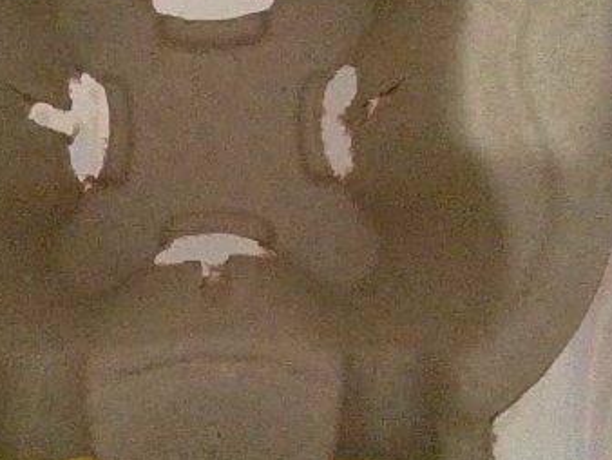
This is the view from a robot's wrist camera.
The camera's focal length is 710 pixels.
<question>How far does the point at (451, 287) lie from the point of view of this shot? No need to be exact.</question>
<answer>Roughly 103 millimetres.</answer>
<question>How far does the point at (160, 301) lie from the point of view of this shot? No need to be exact.</question>
<answer>Roughly 101 millimetres.</answer>
<question>How far does the brown pulp cup carrier located at (210, 165) lie from the point of view of this shot? No need to be exact.</question>
<answer>Roughly 129 millimetres.</answer>
<question>How far does the point at (560, 220) lie from the point of view of this shot? No need to be exact.</question>
<answer>Roughly 96 millimetres.</answer>
<question>How far does the point at (174, 33) lie from the point of view of this shot? No need to be exact.</question>
<answer>Roughly 128 millimetres.</answer>
<question>How far does the point at (428, 283) lie from the point of view of this shot? No need to be exact.</question>
<answer>Roughly 107 millimetres.</answer>
<question>Estimate, in the real 3D scene, the distance from the point at (451, 287) to the brown pulp cup carrier located at (210, 165). No need to be exact.</question>
<answer>Roughly 50 millimetres.</answer>
